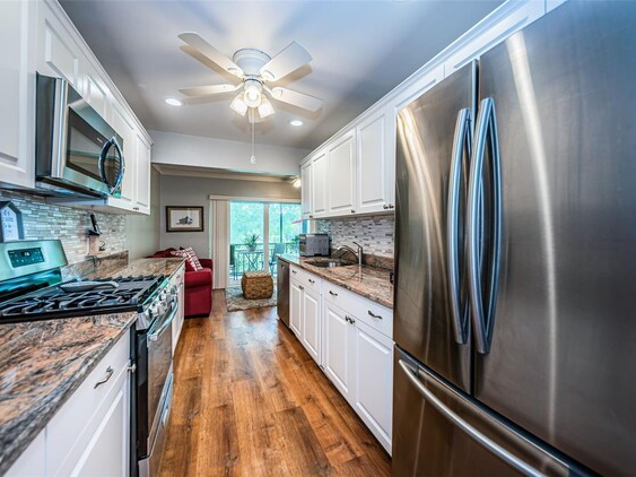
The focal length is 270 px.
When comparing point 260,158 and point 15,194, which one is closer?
point 15,194

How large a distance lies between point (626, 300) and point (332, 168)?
2.50 m

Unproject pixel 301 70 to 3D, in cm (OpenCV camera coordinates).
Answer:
(-12, -127, 201)

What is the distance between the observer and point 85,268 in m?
2.17

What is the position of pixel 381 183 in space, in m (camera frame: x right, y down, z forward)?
(0.49, -0.42, 1.99)

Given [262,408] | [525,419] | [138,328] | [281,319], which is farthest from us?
[281,319]

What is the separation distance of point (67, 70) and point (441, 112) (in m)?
1.75

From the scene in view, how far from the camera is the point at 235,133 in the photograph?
3369mm

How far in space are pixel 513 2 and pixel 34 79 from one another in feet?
6.43

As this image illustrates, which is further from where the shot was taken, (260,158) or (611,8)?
(260,158)

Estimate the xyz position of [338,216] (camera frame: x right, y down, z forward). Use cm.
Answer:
(22, -23, 280)

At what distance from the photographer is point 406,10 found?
4.71 feet

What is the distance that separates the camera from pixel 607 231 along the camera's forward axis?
0.53 metres

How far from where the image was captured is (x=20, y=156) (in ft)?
3.33

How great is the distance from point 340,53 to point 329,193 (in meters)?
1.33

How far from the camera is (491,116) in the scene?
0.74m

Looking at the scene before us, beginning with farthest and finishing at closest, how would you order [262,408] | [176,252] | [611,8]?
[176,252] > [262,408] > [611,8]

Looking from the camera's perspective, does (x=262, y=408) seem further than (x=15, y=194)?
Yes

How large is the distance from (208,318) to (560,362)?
383cm

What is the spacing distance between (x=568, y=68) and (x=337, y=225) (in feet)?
9.70

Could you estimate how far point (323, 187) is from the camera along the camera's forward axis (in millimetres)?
3040

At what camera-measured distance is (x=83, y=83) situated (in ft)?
4.96

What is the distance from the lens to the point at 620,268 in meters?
0.52
